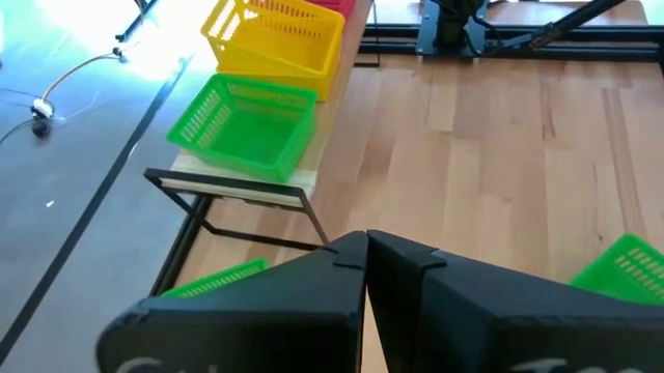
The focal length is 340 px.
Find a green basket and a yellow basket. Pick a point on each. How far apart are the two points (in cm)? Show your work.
Green basket: at (245, 125), depth: about 45.4 cm
Yellow basket: at (273, 36), depth: about 49.6 cm
Offset across the image: about 14.4 cm
Depth offset = 49.6 - 45.4 = 4.2 cm
Total distance = sqrt(offset across the image^2 + depth offset^2) = sqrt(14.4^2 + 4.2^2) = 15.0 cm
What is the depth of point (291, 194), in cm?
35.9
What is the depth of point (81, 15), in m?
3.205
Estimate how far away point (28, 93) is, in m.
2.596
